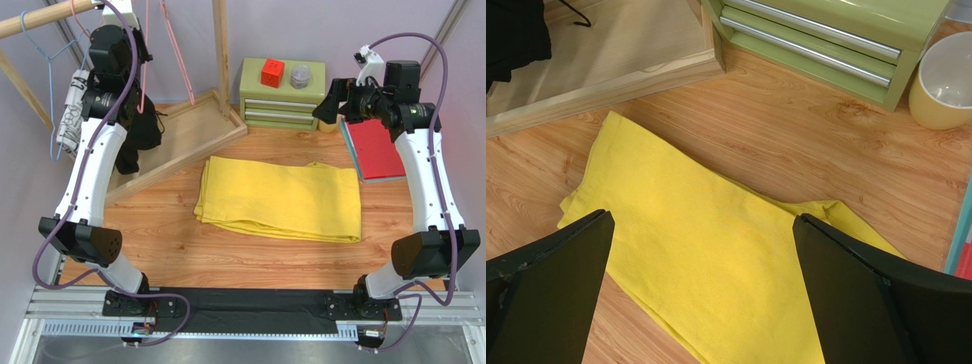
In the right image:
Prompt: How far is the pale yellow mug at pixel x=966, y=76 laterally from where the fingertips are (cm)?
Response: 28 cm to the right.

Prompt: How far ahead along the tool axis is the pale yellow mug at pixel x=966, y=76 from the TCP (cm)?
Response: 23 cm in the pointing direction.

